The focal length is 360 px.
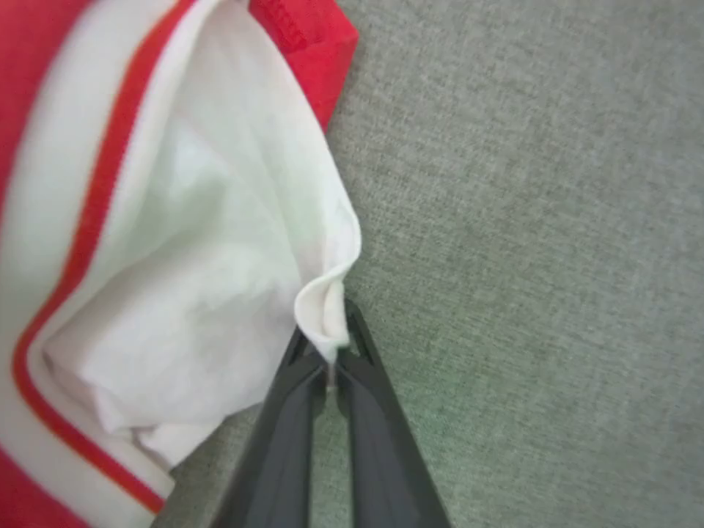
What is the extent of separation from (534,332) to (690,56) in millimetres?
97

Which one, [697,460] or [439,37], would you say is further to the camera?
[697,460]

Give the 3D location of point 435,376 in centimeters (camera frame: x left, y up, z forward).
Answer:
(-2.4, -3.3, 10.7)

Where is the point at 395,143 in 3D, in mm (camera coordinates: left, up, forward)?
(-12, 32, 98)

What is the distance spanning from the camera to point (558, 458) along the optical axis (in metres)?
0.12

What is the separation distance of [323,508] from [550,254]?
100 millimetres

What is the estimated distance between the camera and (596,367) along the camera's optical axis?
0.11 metres

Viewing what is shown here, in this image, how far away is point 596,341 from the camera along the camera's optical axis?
0.11 metres

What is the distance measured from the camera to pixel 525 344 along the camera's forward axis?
110 mm

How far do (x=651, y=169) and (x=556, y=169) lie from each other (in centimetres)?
3.2

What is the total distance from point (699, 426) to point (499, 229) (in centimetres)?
10.1

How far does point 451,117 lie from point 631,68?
0.192 feet

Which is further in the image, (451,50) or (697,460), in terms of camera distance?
(697,460)

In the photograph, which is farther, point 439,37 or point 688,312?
point 688,312

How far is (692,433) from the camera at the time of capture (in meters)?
0.12

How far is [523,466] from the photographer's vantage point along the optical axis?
11.5 cm

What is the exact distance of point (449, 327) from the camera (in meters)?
0.11

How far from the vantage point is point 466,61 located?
0.325 ft

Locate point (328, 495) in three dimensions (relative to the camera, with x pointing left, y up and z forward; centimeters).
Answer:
(0.7, -6.9, 10.7)

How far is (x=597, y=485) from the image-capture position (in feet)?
0.39

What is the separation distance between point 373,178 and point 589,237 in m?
0.07
